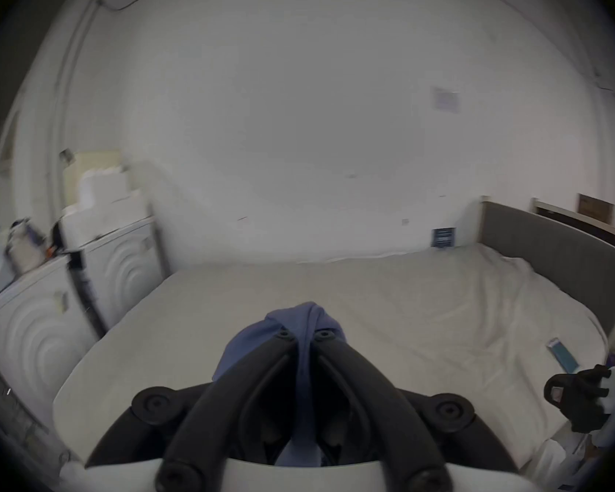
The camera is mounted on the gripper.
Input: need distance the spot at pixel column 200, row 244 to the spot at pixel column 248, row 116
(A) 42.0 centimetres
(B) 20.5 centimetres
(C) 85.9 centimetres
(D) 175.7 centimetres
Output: C
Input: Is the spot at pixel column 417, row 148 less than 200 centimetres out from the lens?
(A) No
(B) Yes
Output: B
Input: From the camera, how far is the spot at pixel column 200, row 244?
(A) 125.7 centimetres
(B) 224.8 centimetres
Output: A
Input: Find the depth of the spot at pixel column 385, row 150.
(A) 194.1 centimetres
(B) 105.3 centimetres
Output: B
